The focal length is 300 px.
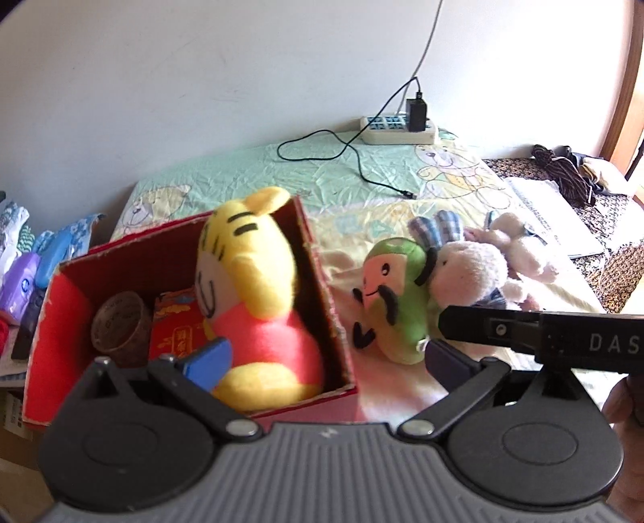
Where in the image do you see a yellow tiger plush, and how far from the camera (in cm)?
(258, 289), 17.9 cm

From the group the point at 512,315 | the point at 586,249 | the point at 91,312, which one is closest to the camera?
the point at 512,315

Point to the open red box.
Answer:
(56, 322)

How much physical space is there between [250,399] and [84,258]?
0.250 metres

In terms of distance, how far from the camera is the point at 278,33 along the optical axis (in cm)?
44.8

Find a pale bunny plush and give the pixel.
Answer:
(471, 273)

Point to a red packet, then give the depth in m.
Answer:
(176, 326), 0.280 m

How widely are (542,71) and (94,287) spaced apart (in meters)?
1.136

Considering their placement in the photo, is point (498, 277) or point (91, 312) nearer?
point (498, 277)

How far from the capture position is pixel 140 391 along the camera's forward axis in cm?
7.5

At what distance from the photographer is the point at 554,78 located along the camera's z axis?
59.3 centimetres

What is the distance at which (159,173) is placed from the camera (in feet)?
1.930

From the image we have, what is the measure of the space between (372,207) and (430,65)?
0.424m

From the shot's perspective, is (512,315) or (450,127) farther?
(450,127)

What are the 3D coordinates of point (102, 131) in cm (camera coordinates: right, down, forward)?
(-51.6, -30.6, 47.2)

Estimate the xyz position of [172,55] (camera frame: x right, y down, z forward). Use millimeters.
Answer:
(-316, -419, 417)

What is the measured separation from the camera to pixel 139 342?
0.262 meters

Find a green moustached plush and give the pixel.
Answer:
(394, 297)

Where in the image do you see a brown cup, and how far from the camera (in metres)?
(121,326), 0.311 metres

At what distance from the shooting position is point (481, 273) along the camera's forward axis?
24.0 cm

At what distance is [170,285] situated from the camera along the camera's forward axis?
305 mm

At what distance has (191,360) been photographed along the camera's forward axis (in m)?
0.098

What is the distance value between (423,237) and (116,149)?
674 mm
